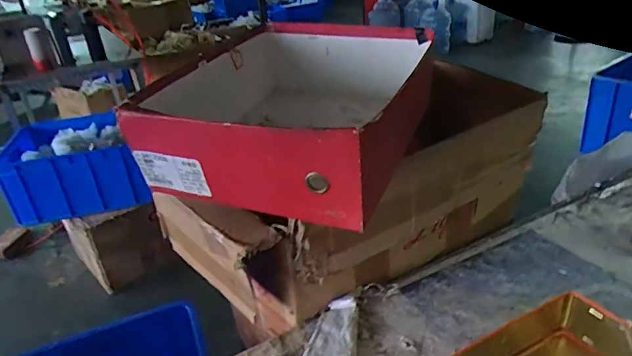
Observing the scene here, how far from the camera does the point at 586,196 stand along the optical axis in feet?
2.80

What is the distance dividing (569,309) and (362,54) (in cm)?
43.9

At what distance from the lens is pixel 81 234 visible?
1.83 metres

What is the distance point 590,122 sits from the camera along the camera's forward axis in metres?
1.38

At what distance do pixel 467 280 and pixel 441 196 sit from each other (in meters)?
0.13

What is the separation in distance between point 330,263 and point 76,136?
1.91 m

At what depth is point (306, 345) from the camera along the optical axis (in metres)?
0.59

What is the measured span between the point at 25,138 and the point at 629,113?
98.72 inches

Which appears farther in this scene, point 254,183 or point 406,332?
point 406,332

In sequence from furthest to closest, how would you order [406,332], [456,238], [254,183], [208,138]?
1. [456,238]
2. [406,332]
3. [254,183]
4. [208,138]

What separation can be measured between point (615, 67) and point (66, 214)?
2121 millimetres

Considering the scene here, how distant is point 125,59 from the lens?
2.33 m

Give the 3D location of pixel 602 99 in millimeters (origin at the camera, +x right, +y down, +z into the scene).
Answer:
(819, -225, 1343)

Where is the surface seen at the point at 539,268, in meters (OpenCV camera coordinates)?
(0.324, 0.131, 0.678)

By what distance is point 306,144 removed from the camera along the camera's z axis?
41.5 cm

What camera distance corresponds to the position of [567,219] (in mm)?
786

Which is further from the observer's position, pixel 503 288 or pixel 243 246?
pixel 503 288

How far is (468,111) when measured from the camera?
786mm

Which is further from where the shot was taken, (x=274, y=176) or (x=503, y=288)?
(x=503, y=288)

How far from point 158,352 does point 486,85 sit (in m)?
0.87

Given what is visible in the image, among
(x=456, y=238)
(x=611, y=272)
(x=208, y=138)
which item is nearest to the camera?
(x=208, y=138)

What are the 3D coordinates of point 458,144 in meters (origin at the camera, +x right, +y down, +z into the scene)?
(0.191, -0.045, 0.630)

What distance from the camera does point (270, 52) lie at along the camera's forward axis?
770 mm
